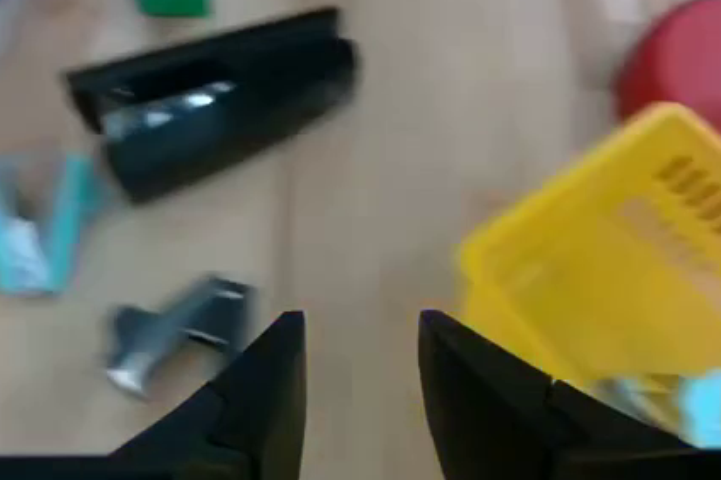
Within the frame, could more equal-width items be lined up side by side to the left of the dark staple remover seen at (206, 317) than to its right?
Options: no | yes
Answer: no
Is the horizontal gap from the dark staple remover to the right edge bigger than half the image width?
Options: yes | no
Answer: yes
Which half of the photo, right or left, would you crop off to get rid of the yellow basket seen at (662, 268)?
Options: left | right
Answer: right
